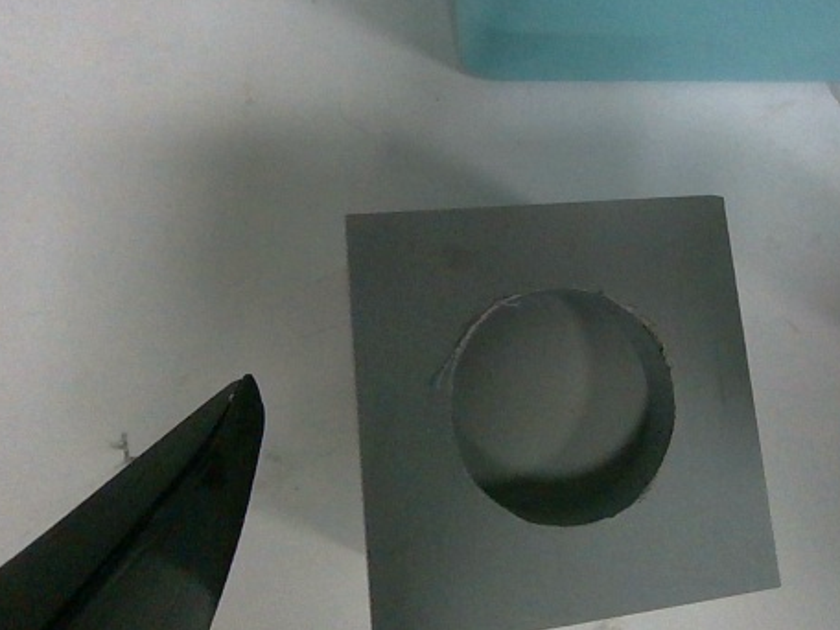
| the square-recess block @ (564, 465) camera depth | 17 centimetres |
| required jaw opening for the square-recess block @ (564, 465) | 9 centimetres |
